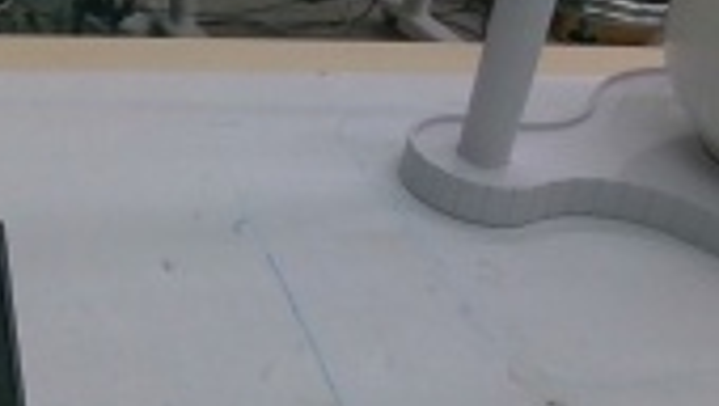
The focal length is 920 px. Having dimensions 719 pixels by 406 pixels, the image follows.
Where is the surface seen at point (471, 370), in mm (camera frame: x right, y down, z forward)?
(32, 47, 260)

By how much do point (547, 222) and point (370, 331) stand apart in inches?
4.00

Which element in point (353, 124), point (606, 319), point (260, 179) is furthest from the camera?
point (353, 124)

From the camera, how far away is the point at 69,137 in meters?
0.33

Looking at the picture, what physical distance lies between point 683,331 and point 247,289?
139 mm

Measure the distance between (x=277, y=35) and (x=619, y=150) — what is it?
178.0 centimetres

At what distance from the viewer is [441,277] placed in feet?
0.97

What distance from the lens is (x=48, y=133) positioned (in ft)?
1.07

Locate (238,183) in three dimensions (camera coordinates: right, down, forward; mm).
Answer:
(-42, -7, 320)

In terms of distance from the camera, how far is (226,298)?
0.875ft

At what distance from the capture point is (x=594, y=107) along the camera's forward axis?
398 millimetres

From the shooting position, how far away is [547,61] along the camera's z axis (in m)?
0.51

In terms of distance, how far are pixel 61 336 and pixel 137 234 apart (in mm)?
52

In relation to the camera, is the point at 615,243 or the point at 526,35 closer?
the point at 526,35

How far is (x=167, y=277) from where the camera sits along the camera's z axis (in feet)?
0.89

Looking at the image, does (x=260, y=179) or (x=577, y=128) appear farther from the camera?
(x=577, y=128)

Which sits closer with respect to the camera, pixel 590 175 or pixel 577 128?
pixel 590 175

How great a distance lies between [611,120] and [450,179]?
0.340 feet

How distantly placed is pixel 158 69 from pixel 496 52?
179 mm

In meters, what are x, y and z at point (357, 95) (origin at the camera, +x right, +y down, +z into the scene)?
(-0.001, -0.047, 0.401)

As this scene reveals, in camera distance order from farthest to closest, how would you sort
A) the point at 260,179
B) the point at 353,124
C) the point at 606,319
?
the point at 353,124 > the point at 260,179 > the point at 606,319

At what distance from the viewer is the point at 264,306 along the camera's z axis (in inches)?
10.53

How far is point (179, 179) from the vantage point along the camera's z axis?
1.040 ft
